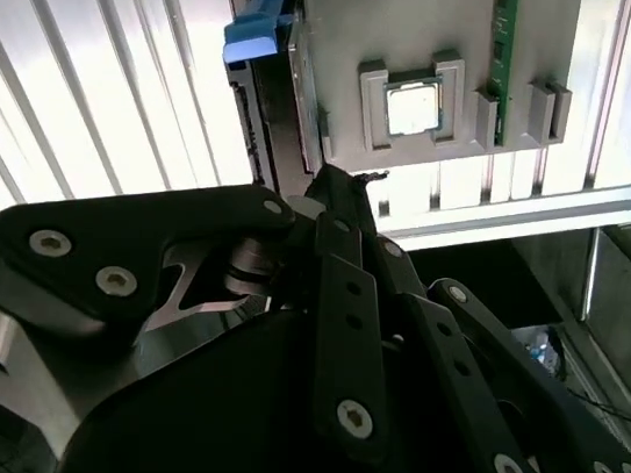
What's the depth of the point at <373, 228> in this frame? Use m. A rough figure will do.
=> 0.13m
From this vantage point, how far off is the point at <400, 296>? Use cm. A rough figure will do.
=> 10cm
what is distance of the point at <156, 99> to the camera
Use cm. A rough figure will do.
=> 30cm
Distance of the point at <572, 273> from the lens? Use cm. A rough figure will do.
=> 138cm
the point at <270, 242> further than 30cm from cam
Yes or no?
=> no
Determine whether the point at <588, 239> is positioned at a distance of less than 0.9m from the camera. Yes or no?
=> no
